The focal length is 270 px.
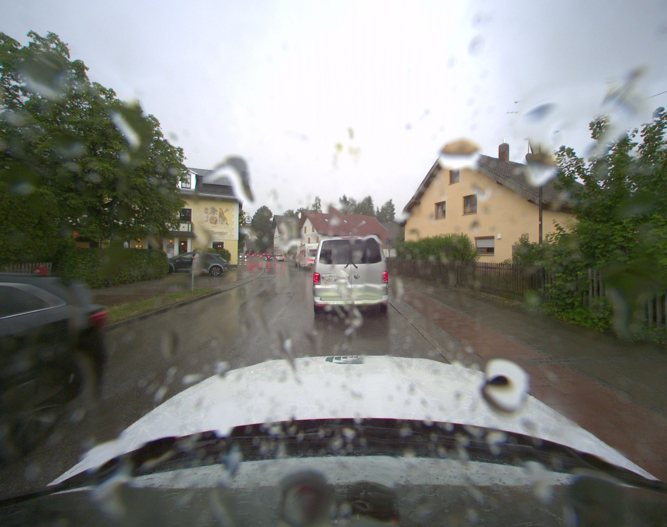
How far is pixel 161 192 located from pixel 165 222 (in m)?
1.68

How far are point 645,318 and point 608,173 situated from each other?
2622mm

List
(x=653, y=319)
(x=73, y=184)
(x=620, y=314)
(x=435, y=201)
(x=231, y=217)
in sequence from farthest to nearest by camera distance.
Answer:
(x=231, y=217), (x=435, y=201), (x=73, y=184), (x=620, y=314), (x=653, y=319)

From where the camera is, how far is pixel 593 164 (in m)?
5.24

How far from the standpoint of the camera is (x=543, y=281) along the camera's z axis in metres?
6.17

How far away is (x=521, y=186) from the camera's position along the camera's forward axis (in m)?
13.0

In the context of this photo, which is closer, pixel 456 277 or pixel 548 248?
pixel 548 248

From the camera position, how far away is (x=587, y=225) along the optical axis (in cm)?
518

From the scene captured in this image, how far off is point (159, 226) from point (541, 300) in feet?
46.2

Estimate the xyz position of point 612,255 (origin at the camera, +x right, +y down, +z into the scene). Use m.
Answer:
(5.23, -0.14, 4.88)

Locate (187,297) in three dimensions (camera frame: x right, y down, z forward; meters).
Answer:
(-5.16, 1.19, 9.88)

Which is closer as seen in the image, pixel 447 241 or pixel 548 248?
pixel 548 248

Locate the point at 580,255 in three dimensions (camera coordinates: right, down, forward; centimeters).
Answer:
(509, -17, 541)

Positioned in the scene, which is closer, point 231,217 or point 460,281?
point 460,281

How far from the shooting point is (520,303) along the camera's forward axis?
6950mm

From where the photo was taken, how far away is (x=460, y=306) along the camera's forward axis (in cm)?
725

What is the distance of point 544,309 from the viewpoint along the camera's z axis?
6.01 meters

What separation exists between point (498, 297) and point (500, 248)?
27.2 ft

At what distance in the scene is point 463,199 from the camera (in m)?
17.2

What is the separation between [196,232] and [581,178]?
2711 centimetres

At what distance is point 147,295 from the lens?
10.3 m

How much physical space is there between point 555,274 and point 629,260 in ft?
4.28

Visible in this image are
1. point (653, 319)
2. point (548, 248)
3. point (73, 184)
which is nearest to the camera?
point (653, 319)
